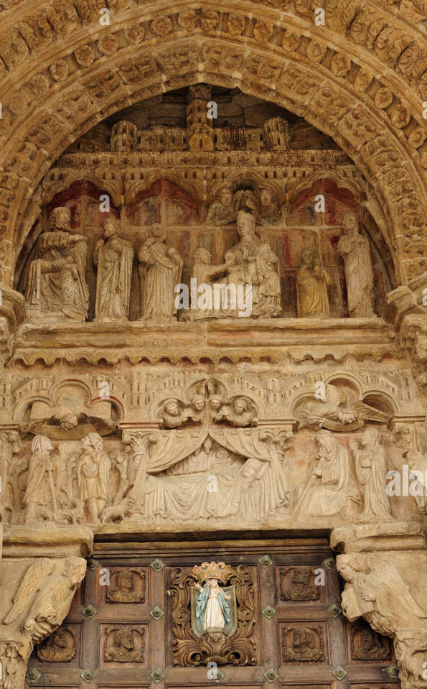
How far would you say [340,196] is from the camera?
1062 cm

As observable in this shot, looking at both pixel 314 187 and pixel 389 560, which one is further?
pixel 314 187

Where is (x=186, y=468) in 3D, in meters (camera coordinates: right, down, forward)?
(-0.22, 1.02, 9.29)

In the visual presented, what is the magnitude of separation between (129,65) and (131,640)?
16.3 feet

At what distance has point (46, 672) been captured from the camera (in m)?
8.58

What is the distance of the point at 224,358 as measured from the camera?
31.5ft

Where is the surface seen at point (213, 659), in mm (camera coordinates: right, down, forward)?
(0, 2388, 8630)

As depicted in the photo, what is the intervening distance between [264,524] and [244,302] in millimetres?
1985

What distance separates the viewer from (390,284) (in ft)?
33.3

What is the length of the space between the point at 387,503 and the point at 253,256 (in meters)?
2.51

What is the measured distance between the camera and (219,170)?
34.6 feet

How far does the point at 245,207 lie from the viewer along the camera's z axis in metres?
10.5

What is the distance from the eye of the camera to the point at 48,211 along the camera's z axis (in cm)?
1049

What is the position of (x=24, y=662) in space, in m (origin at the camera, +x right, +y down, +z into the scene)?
(-1.38, 2.32, 8.32)

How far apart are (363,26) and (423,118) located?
3.21 feet

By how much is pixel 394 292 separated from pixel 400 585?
93.0 inches

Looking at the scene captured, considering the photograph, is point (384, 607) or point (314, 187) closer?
point (384, 607)

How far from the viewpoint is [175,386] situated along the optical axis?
950 cm

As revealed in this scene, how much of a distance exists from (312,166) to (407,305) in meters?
1.99

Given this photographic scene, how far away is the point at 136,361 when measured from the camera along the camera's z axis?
9.56 metres
